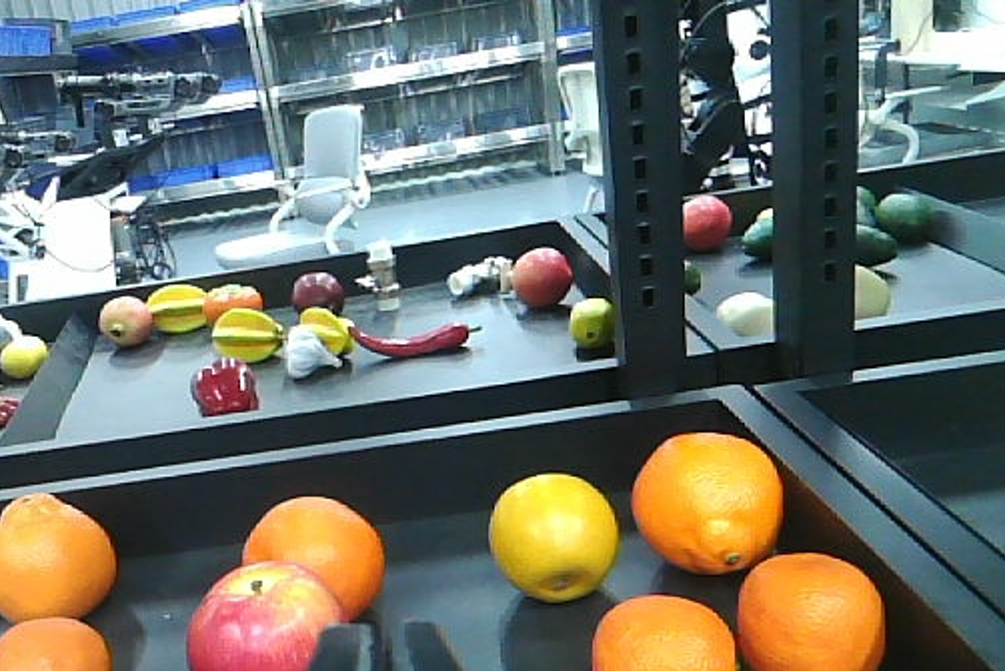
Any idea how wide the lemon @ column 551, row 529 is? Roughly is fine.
8cm
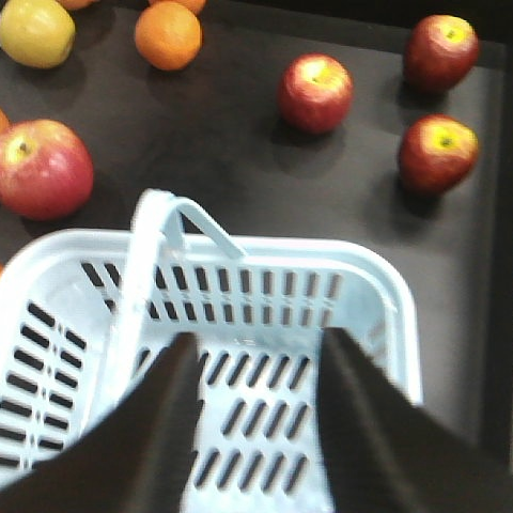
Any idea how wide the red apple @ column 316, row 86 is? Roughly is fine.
8cm
